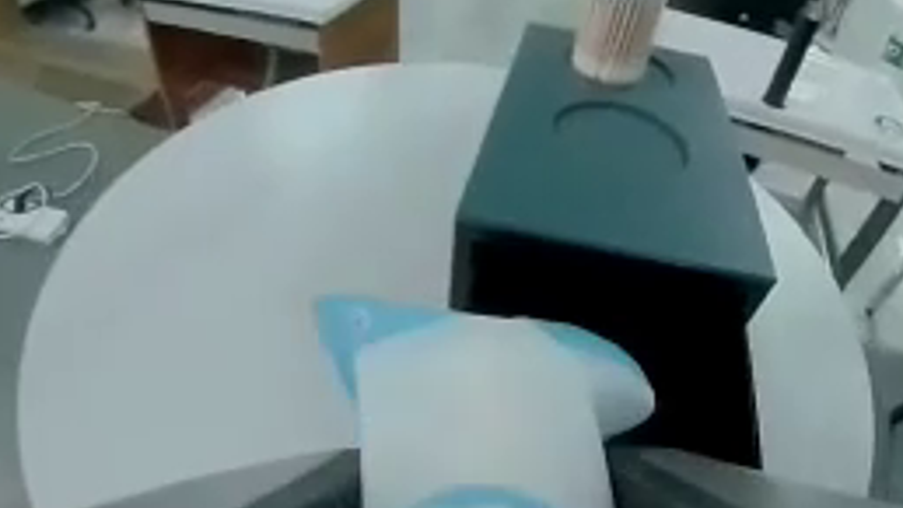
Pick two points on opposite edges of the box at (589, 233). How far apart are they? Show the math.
Physical size: about 15.2 cm
Endpoints: (458, 207), (771, 270)
Size in the image = sqrt((771 - 458)^2 + (270 - 207)^2) = 319 px
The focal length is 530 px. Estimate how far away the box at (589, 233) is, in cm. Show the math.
Depth = focal length * physical size / size in the image = 530 * 15.2 / 319 = 25.3 cm
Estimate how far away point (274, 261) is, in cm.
31.4
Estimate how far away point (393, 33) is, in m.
1.458
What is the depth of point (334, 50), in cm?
119.7
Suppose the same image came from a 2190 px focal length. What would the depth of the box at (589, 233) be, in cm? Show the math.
Depth = focal length * physical size / size in the image = 2190 * 15.2 / 319 = 104.4 cm
